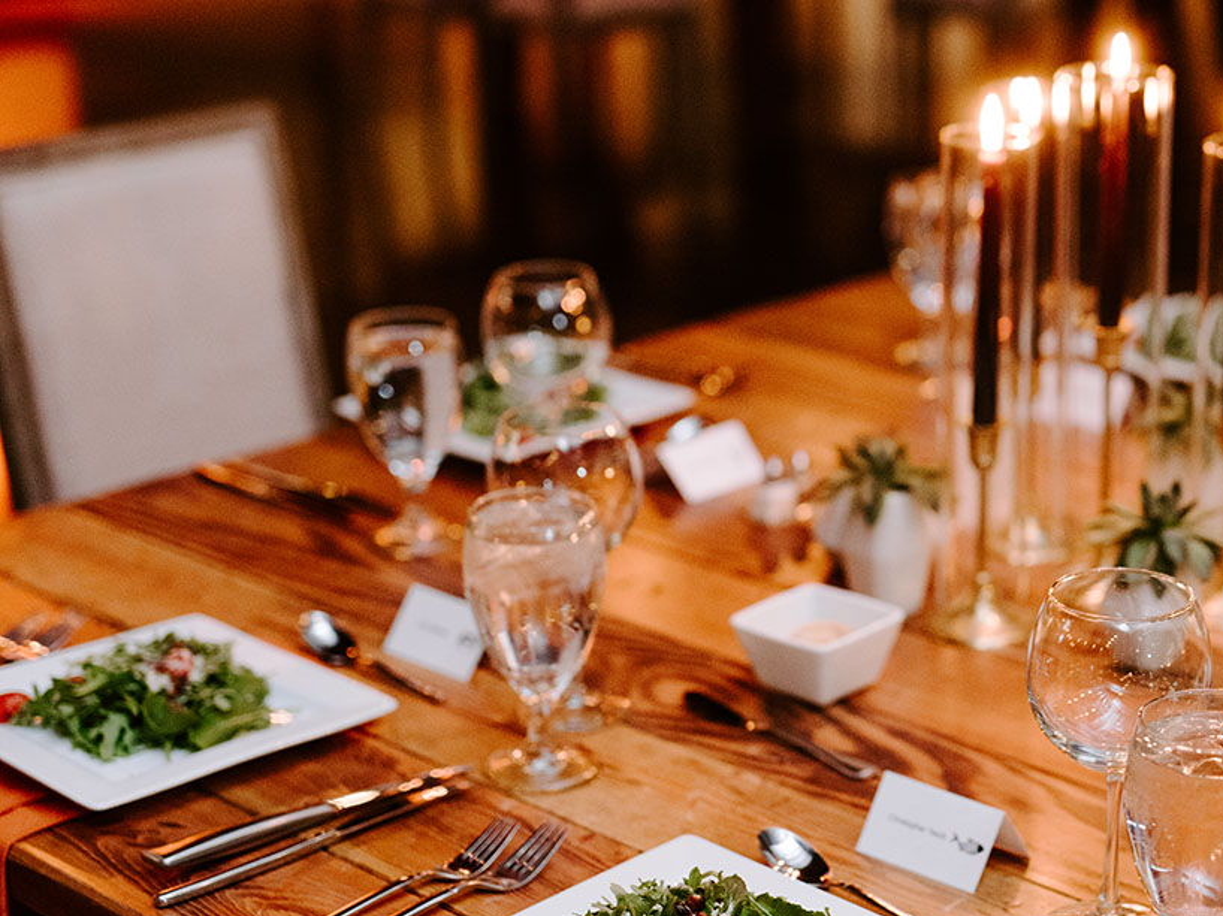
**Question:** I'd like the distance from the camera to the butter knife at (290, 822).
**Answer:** About 1.56 m

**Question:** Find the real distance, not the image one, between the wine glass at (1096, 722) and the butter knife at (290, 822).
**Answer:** About 0.46 m

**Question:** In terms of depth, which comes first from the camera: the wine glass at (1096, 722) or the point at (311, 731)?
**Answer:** The wine glass at (1096, 722)

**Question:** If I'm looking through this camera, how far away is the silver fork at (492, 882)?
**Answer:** About 1.51 m

